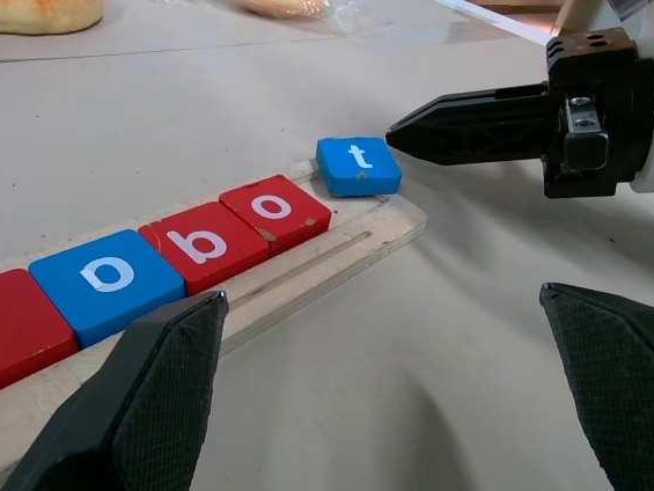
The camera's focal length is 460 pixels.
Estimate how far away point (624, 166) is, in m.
0.177
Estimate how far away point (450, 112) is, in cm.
19.7
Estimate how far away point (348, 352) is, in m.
0.148
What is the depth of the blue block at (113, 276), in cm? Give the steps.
True size ~ 3.2 cm
Edges: (56, 307), (156, 253)
Size in pixels = sqrt((156 - 56)**2 + (307 - 253)**2) = 114 px
Distance from the camera = focal length * true size / size in pixels = 460 * 3.2 / 114 = 12.9 cm
